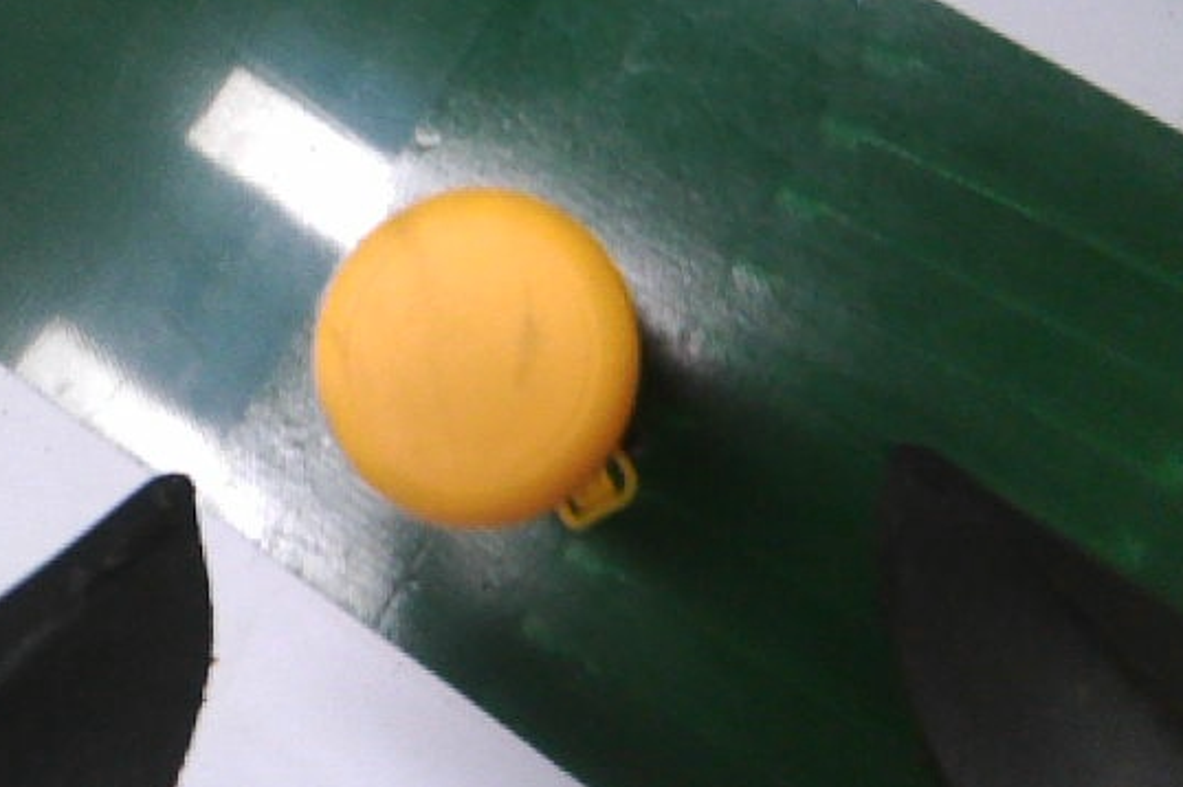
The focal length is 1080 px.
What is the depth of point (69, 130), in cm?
21.1
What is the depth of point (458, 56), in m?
0.20
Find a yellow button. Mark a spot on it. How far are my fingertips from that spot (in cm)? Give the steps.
Where the fingertips would meet: at (557, 546), depth ≈ 11.7 cm
Yellow button: at (476, 328), depth ≈ 12.8 cm
Ahead = object depth - fingertip depth = 12.8 - 11.7 = 1.1 cm
Right of the fingertips ≈ -0.9 cm
Down from the fingertips ≈ -2.3 cm
Total distance = sqrt(ahead^2 + right^2 + down^2) = sqrt(1.1^2 + (-0.9)^2 + (-2.3)^2) = 2.7 cm
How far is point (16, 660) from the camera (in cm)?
7.8
